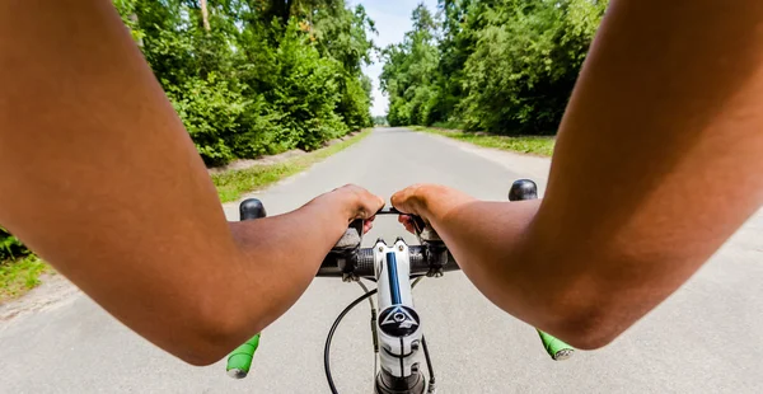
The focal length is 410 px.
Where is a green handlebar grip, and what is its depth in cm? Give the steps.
Location: (242, 359)
Opposite edges: (230, 376), (257, 334)
Apparent size = √((257 - 230)² + (376 - 334)²) = 50 px
True size ≈ 4.5 cm
Depth = focal length · true size / apparent size = 410 · 4.5 / 50 = 36.9 cm
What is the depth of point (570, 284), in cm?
19.2
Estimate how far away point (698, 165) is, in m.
0.165
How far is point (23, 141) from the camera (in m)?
0.162
